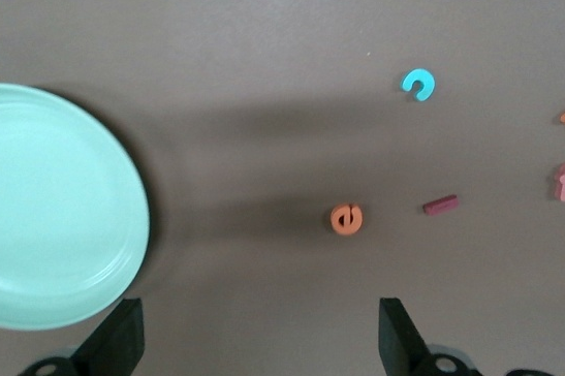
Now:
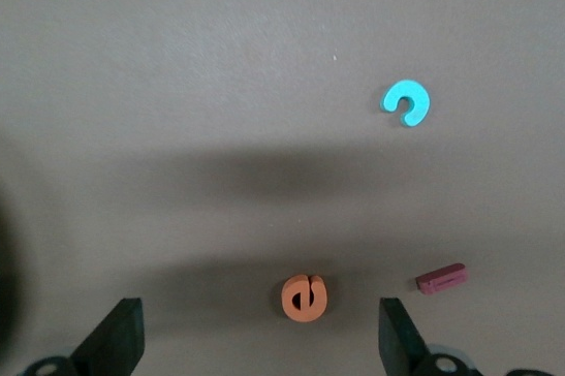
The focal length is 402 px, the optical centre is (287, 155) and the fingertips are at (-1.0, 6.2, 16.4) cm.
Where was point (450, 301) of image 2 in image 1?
[446, 220]
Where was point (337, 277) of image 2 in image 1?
[368, 204]
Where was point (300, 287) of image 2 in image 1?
[343, 211]
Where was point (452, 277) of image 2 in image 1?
[448, 203]
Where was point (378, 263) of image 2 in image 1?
[396, 195]
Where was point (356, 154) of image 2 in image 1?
[382, 120]
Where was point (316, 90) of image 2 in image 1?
[353, 75]
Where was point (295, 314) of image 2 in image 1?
[340, 229]
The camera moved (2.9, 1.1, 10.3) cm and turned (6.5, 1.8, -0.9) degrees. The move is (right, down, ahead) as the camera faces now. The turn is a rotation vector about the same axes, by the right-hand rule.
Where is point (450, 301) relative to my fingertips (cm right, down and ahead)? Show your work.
In image 1: (446, 220)
Lens distortion: small
With the camera's turn undone = (446, 220) rotated by (-6.5, -1.8, 0.9) degrees = (434, 269)
Shift in y = 269 − 301 = -32 px
Pixels from centre = 269 − 155 = 114 px
Depth = (focal length × move down − pixels from centre × move ahead) ÷ shift = (402 × 1.1 − 114 × 10.3) ÷ (-32) = (442.2 − 1174.2) ÷ (-32) = -732 ÷ (-32) = 22.9 cm
Right of the camera ≈ 9.4 cm
Down from the camera ≈ 8.4 cm
From the fingertips = (right, down, depth) − fingertips = (9.4, 8.4, 22.9) − (-1.0, 6.2, 16.4) = (10.4, 2.2, 6.5) cm
Would the fingertips close on that exact spot? no
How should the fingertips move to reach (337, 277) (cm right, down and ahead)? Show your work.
In image 1: (368, 204)
Lens distortion: small
With the camera's turn undone = (368, 204) rotated by (-6.5, -1.8, 0.9) degrees = (355, 252)
Shift in y = 252 − 277 = -25 px
Pixels from centre = 252 − 155 = 97 px
Depth = (focal length × move down − pixels from centre × move ahead) ÷ shift = (402 × 1.1 − 97 × 10.3) ÷ (-25) = (442.2 − 999.1) ÷ (-25) = -556.9 ÷ (-25) = 22.3 cm
Right of the camera = (x − centre x) × depth ÷ focal length = (337 − 287) × 22.3 ÷ 402 = 2.8 cm
Down from the camera = (y − centre y) × depth ÷ focal length = (277 − 155) × 22.3 ÷ 402 = 6.8 cm
From the fingertips = (right, down, depth) − fingertips = (2.8, 6.8, 22.3) − (-1.0, 6.2, 16.4) = (3.8, 0.6, 5.9) cm
Would the fingertips close on that exact spot? no
